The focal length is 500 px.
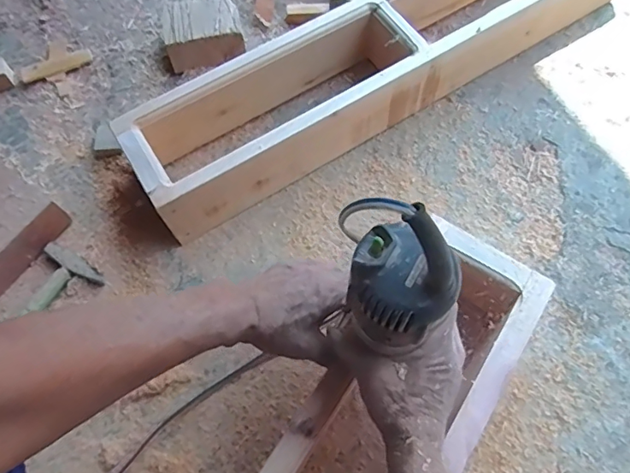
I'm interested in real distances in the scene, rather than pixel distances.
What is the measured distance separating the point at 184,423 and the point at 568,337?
0.470m

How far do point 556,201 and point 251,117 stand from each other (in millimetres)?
453

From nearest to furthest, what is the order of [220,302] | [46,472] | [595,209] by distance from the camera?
[220,302], [46,472], [595,209]

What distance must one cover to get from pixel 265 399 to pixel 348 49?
1.653 ft

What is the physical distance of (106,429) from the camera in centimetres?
59.8

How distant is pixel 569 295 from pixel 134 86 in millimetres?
705

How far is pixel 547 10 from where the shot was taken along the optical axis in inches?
27.79

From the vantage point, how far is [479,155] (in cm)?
71.9

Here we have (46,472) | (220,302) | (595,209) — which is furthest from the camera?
(595,209)

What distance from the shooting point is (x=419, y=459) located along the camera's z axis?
39.6cm

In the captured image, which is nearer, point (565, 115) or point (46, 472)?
point (46, 472)

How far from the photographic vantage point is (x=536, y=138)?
2.373 feet

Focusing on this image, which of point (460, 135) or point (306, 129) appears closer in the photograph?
point (306, 129)

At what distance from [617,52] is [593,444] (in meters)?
0.581

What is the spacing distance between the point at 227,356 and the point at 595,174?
0.557 meters

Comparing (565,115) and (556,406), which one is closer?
(556,406)

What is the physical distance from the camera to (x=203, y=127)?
0.701m

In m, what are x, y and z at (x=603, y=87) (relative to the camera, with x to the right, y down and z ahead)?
(0.439, -0.227, 0.744)

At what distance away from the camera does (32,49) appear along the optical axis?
32.67 inches

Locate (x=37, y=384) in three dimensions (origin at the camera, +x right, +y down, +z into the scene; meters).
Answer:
(-0.158, 0.084, 0.292)

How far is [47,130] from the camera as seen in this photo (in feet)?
2.530

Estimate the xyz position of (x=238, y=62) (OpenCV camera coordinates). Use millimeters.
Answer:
(-103, -237, 667)

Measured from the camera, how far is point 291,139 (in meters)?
0.625
